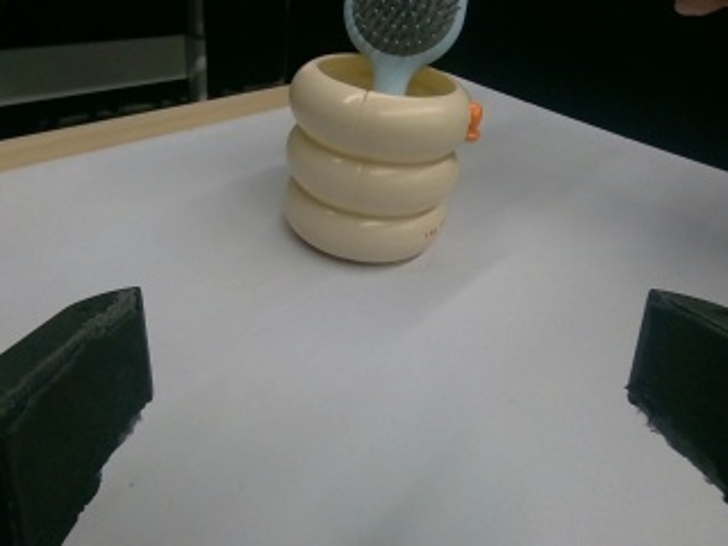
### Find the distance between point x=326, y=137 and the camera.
approximately 253 mm

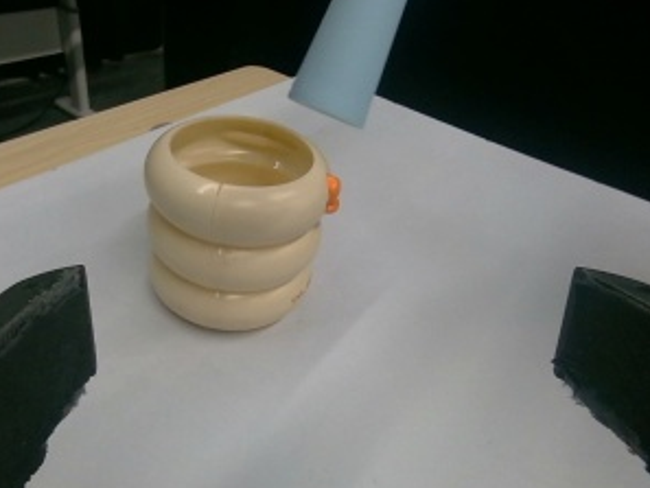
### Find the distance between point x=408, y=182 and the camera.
approximately 468 mm

